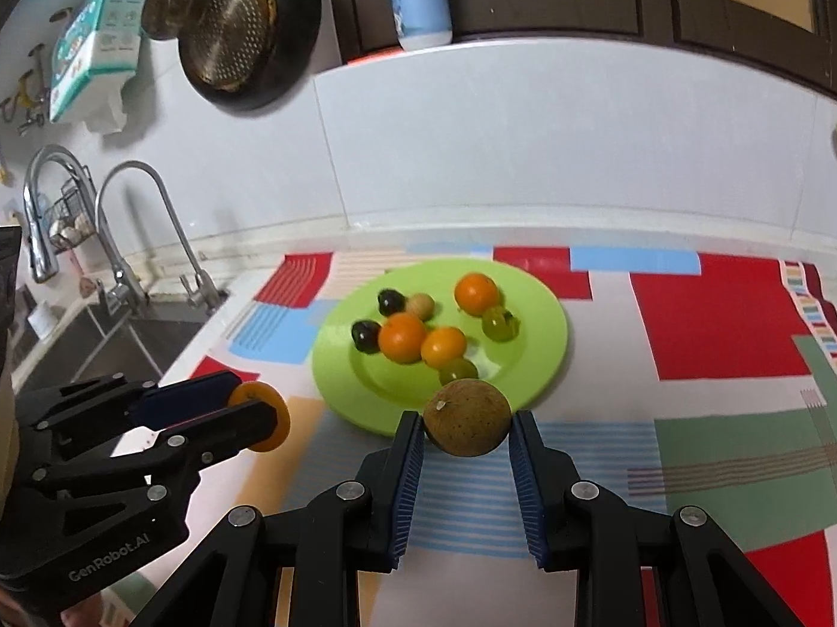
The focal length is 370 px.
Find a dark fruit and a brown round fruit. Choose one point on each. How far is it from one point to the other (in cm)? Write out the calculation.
Dark fruit: at (362, 330), depth ≈ 30.4 cm
Brown round fruit: at (468, 416), depth ≈ 10.7 cm
Gap across the image ≈ 9.1 cm
Depth gap = 30.4 − 10.7 = 19.7 cm
Total distance = √(gap across the image² + depth gap²) = √(9.1² + 19.7²) = 21.7 cm
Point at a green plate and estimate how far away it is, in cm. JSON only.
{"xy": [369, 390], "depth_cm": 27.7}
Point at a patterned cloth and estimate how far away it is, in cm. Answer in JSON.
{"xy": [711, 381], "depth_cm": 25.0}
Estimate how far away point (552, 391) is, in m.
0.27
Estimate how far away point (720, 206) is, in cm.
34.0
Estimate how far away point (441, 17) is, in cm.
28.3
